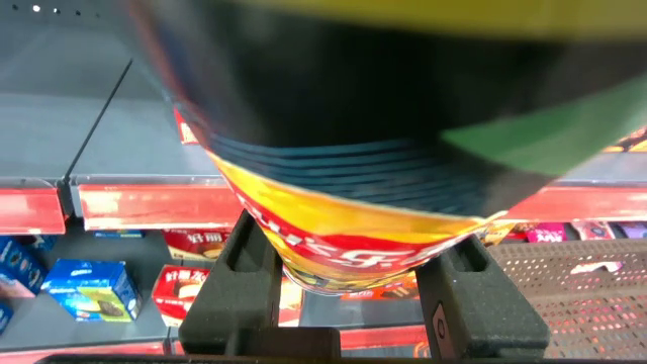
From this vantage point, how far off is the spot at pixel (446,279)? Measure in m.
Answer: It's about 0.080 meters away.
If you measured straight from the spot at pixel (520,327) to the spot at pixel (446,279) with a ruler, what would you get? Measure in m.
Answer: roughly 0.017 meters
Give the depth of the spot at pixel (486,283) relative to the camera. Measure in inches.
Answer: Around 3.1 inches.
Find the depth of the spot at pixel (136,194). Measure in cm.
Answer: Somewhere near 27.9 centimeters.
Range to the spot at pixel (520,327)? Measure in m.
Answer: 0.069 meters.
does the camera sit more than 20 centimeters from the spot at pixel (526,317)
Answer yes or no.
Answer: no
